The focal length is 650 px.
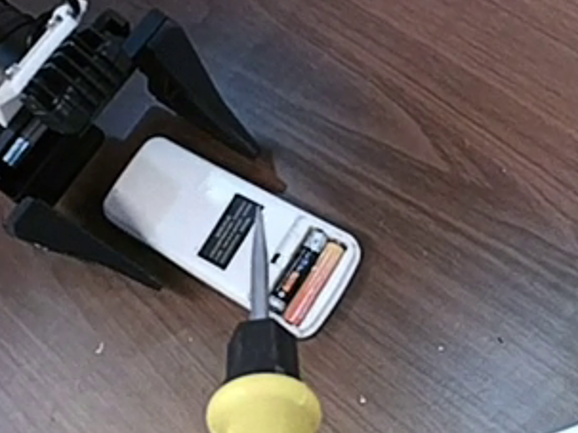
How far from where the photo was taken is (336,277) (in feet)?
0.98

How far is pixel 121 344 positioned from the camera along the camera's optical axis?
32.2cm

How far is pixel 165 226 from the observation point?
322 mm

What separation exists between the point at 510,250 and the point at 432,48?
124mm

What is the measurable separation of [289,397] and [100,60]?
0.514 feet

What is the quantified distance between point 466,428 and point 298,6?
0.26 meters

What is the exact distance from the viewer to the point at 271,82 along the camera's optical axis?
1.189 feet

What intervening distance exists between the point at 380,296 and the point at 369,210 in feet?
0.15

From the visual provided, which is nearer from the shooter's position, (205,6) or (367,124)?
(367,124)

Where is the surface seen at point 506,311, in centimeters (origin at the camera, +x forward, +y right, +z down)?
(29.0, 10.1, 4.6)

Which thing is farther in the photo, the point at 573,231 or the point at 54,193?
the point at 54,193

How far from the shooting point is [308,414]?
0.10 m

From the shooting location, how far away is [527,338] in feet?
0.93

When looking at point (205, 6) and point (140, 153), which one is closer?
point (140, 153)

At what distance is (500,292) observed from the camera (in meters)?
0.29

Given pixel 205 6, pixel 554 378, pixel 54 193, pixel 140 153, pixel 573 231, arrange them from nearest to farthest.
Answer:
pixel 554 378 → pixel 573 231 → pixel 54 193 → pixel 140 153 → pixel 205 6

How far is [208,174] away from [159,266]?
5.5 cm

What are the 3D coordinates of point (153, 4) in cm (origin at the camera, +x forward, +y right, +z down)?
(40.5, -8.9, -13.9)

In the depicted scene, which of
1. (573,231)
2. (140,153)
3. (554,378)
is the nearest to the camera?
(554,378)

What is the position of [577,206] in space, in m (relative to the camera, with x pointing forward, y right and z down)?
(0.300, 0.142, -0.002)

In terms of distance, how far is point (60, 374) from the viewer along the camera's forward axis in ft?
1.06

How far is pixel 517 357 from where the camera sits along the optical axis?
0.28 meters

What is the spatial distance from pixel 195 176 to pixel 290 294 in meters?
0.08
